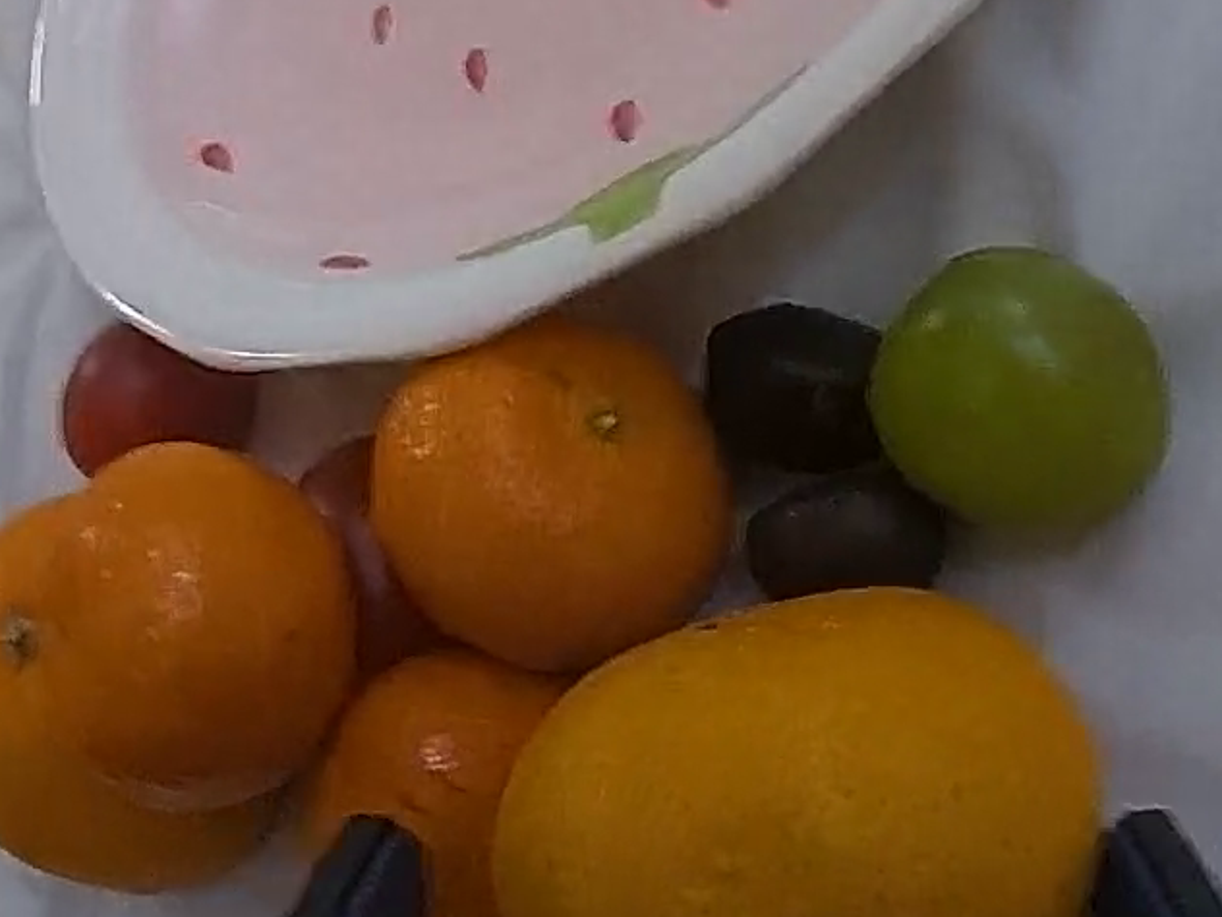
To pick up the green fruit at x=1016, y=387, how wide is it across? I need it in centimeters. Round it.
3
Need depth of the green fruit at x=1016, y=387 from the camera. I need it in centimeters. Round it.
12
